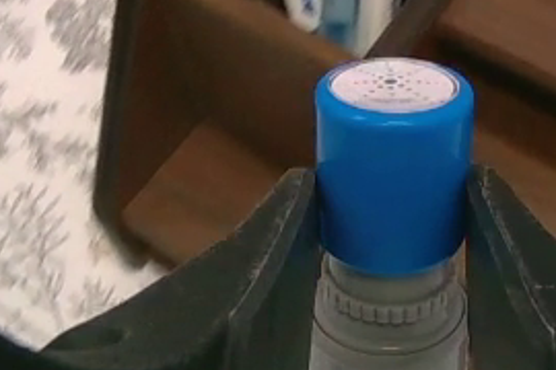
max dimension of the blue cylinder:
3.8 centimetres
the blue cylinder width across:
2.5 centimetres
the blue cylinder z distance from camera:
12.8 centimetres
